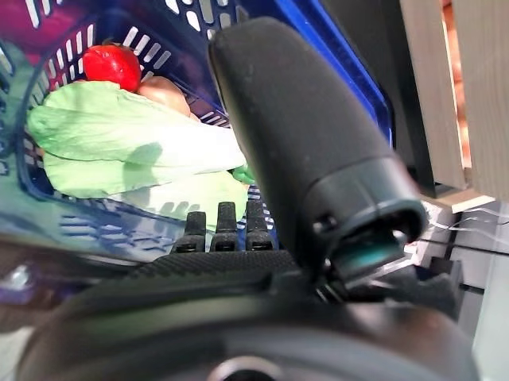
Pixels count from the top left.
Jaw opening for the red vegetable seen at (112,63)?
0.044m
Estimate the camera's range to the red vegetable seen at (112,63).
0.296m
